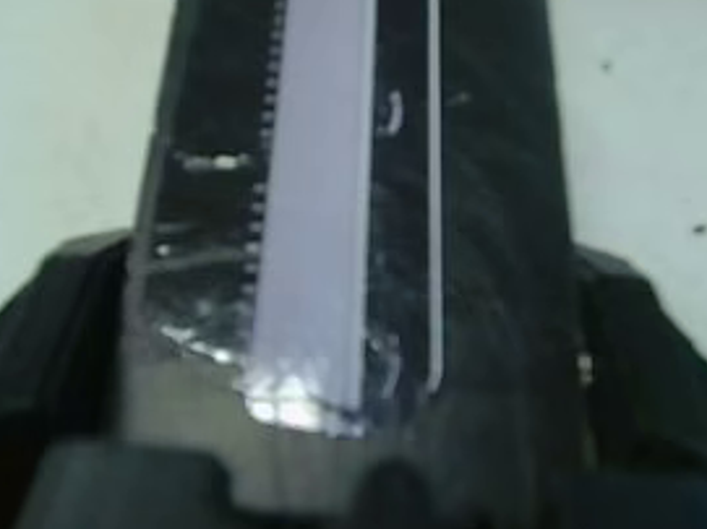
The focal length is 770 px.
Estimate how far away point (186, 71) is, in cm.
11.2
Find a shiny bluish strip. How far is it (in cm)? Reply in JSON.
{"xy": [324, 79], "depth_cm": 11.0}
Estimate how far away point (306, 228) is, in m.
0.098
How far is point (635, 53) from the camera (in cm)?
18.9
